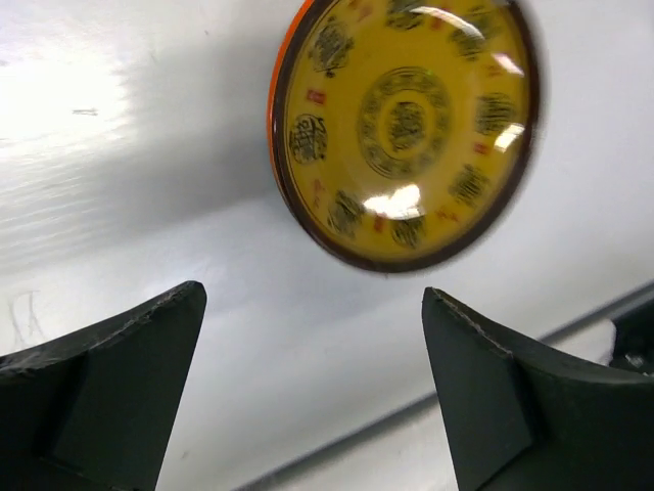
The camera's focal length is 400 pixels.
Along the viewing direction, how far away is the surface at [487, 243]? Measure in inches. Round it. 10
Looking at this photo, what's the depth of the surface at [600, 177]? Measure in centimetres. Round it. 28
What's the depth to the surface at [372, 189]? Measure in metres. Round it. 0.20
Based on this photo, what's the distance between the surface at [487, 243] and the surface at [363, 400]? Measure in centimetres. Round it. 13
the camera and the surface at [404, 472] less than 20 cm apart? No
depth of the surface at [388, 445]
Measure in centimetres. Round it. 29
